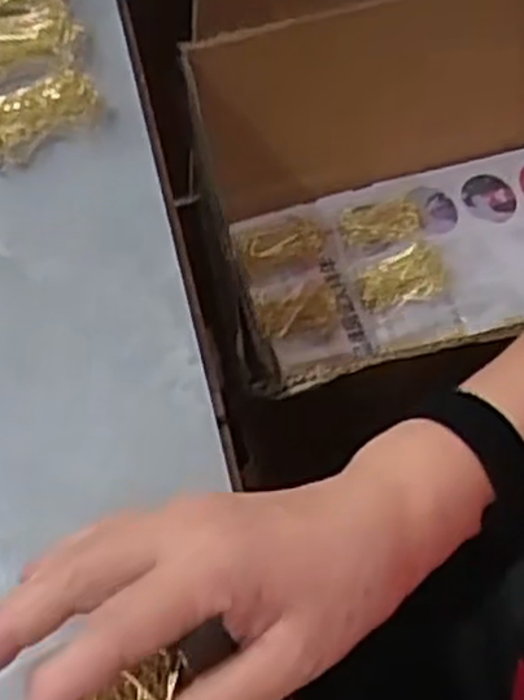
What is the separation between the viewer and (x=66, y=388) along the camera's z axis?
0.447 m

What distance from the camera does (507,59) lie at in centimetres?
81.1

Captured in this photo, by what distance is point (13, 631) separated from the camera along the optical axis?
0.315m

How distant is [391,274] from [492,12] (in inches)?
9.10

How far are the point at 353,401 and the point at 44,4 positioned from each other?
1.077 feet

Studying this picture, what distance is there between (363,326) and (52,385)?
38.0cm

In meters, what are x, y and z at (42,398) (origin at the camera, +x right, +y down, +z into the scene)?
(-0.099, 0.022, 0.445)

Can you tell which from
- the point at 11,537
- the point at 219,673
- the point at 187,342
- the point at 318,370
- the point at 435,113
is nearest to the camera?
the point at 219,673

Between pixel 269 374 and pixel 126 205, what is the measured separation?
12.0cm

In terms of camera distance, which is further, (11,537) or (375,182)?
(375,182)

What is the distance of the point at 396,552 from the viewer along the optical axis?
325 millimetres

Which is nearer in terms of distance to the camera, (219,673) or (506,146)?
(219,673)

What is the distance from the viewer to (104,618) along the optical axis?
30.0 centimetres

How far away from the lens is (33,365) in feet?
1.497

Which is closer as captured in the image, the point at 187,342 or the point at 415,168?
the point at 187,342

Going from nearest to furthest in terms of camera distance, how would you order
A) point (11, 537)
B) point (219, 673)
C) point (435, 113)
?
point (219, 673), point (11, 537), point (435, 113)

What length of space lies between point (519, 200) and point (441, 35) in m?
0.179

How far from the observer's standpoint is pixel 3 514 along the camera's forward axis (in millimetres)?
403

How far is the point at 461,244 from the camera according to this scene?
0.821 m

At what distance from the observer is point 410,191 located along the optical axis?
0.871 meters

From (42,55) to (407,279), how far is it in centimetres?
34.7

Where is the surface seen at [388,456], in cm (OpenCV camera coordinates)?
(4.8, 4.0, 35.8)

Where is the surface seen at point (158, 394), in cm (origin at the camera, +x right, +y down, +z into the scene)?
(-4.6, 2.0, 44.1)
